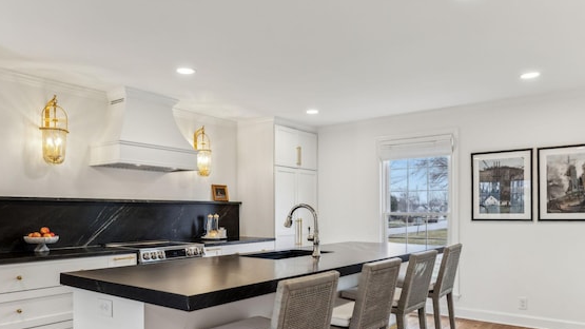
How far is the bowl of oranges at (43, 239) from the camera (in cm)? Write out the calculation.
Endpoints: (34, 251), (53, 232)
Physical size ≈ 22.9 cm
Size in pixels = √((53 - 34)² + (251 - 232)²) = 27 px
Focal length ≈ 440 px
Depth = focal length × physical size / size in pixels = 440 × 22.9 / 27 = 373.2 cm
